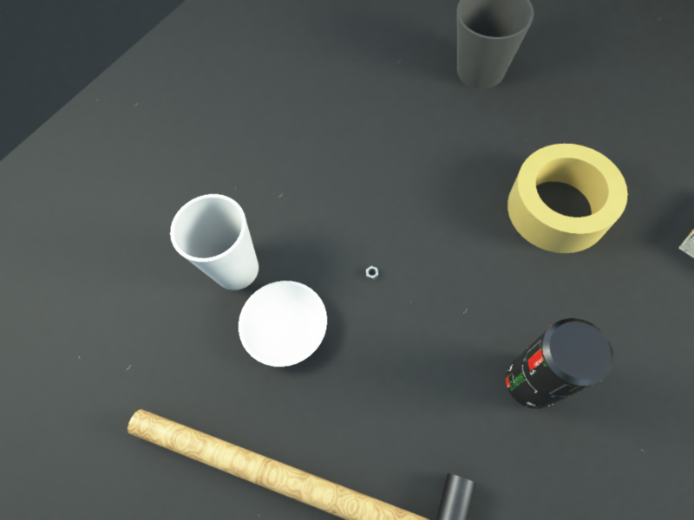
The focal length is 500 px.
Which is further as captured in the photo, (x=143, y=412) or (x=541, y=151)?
(x=541, y=151)

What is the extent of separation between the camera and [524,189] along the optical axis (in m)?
0.542

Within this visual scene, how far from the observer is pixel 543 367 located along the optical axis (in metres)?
0.393

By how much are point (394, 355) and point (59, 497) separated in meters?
0.357

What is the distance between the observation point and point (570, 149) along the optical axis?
55.9cm

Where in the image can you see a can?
(560, 364)

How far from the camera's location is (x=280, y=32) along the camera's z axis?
729 millimetres

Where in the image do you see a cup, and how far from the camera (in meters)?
(214,236), 0.548 meters

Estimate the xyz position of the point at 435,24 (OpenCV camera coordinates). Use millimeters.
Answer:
(127, -337, 716)

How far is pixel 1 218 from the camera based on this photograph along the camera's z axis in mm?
626

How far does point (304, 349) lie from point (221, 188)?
0.778ft

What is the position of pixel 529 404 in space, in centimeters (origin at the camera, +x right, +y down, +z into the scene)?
(17.4, 13.8, 47.8)

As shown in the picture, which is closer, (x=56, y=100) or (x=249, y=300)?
(x=249, y=300)

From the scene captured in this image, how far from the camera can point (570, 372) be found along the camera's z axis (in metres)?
0.377

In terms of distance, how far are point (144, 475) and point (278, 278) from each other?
0.239 meters

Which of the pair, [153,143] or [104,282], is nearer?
[104,282]

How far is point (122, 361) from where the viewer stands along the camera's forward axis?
0.540 meters

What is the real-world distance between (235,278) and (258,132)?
226 millimetres

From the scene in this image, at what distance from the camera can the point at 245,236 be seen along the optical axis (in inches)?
19.05
